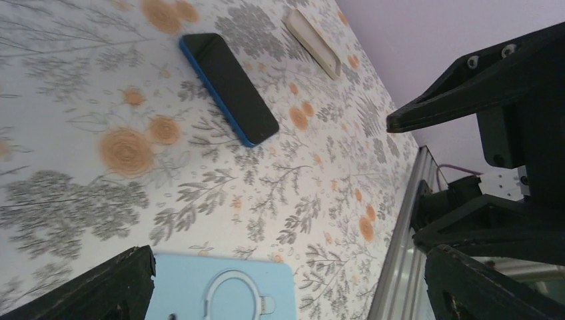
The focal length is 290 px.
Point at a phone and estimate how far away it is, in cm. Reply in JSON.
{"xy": [204, 48], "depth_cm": 33.2}
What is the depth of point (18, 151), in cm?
18.2
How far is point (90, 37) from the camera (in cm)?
24.6
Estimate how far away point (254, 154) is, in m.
0.337
